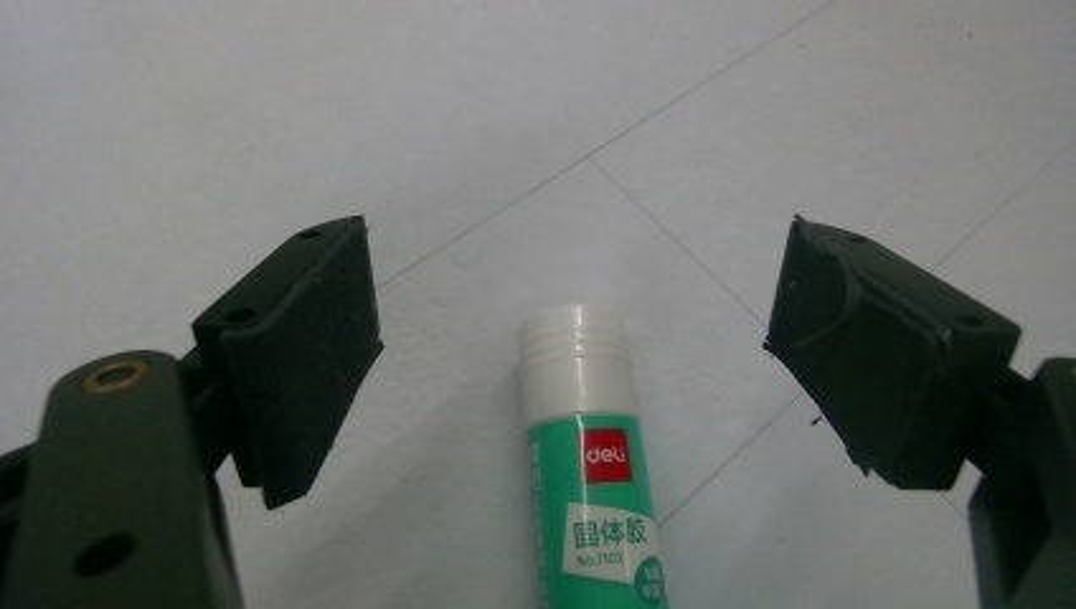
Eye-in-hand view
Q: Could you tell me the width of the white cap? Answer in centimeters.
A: I'd say 2.3cm.
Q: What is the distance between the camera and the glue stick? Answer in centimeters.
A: Depth: 9.9cm.
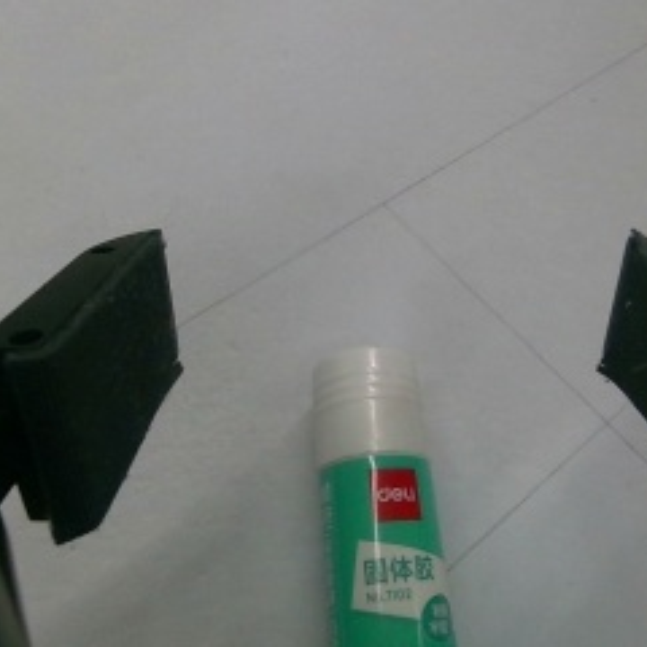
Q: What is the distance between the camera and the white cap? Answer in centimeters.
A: Depth: 12.7cm.
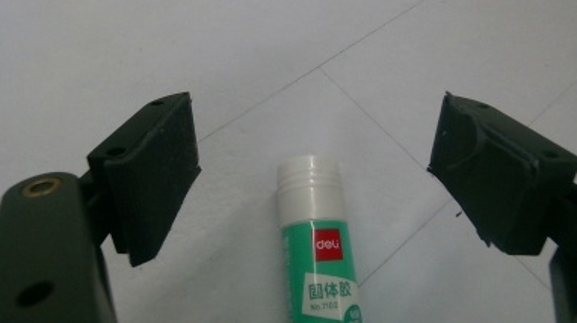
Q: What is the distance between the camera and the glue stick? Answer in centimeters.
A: Depth: 10.7cm.
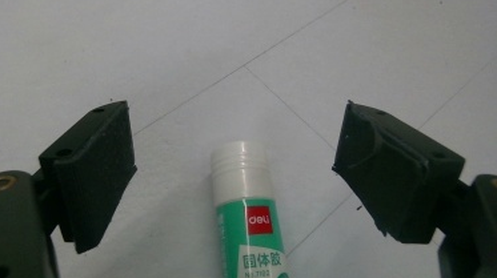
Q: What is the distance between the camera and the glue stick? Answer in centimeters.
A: Depth: 9.8cm.
